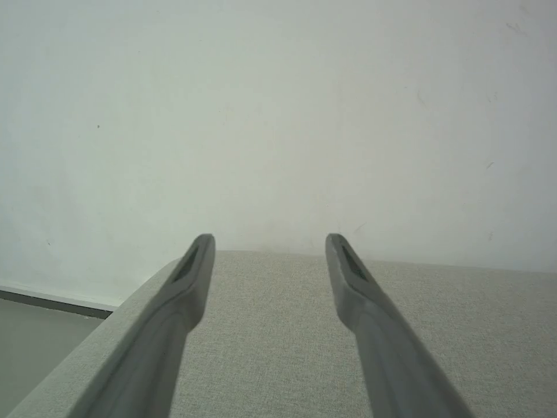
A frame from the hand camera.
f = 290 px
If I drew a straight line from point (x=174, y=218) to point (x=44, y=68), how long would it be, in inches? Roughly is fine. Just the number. 17
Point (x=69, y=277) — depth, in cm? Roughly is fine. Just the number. 90
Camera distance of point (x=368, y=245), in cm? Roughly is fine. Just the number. 57
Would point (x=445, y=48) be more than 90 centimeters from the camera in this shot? no
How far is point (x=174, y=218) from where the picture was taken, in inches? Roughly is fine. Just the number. 27
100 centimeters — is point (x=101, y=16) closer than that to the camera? yes
